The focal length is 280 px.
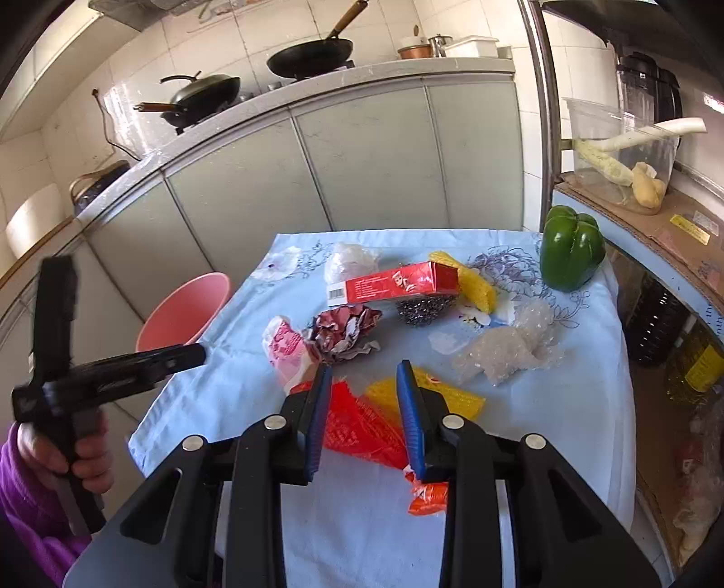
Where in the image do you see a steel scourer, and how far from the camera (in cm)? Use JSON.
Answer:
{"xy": [423, 308], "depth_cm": 26.2}

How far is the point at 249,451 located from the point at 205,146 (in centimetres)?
77.6

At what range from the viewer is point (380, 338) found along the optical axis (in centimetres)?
28.1

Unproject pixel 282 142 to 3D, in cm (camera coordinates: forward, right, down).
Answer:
(63.4, -21.2, -41.3)

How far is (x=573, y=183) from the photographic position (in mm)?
343

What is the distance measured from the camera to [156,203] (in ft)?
1.98

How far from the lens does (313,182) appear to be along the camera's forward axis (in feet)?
2.38

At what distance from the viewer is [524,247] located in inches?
12.15

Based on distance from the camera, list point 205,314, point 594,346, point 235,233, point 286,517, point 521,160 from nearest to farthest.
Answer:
point 286,517, point 594,346, point 205,314, point 235,233, point 521,160

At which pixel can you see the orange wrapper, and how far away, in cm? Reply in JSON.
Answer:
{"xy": [362, 430], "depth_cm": 16.2}

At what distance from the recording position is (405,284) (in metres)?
0.22

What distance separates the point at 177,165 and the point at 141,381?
0.71 m

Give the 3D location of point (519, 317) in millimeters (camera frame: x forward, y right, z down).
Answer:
(211, 133, 16)

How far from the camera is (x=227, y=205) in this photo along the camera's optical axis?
2.248 feet

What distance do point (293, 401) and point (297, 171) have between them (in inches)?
28.70

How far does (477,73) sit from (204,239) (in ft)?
3.28

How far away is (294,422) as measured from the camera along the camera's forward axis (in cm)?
8.2

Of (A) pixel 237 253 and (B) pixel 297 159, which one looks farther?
(A) pixel 237 253

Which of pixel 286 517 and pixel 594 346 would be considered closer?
pixel 286 517
